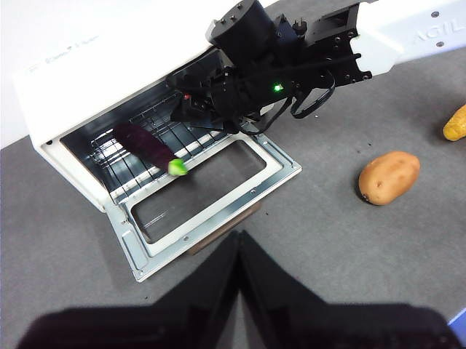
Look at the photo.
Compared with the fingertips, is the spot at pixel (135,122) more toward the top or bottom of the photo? top
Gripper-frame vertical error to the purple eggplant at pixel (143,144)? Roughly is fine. down by 7 cm
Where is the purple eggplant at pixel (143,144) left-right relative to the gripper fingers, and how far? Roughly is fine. left by 16 cm
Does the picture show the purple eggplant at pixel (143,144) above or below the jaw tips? above
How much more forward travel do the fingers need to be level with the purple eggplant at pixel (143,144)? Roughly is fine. 41 cm
